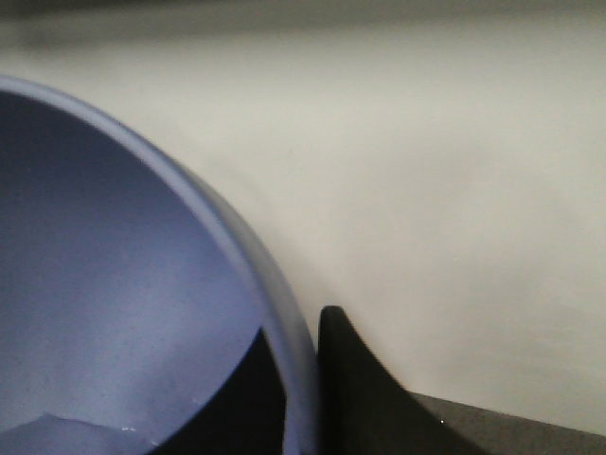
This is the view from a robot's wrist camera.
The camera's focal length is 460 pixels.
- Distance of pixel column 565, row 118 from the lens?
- 242 millimeters
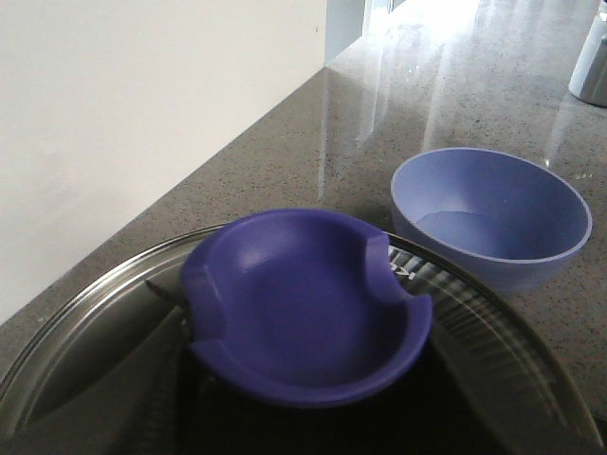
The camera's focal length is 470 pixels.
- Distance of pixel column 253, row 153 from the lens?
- 540 millimeters
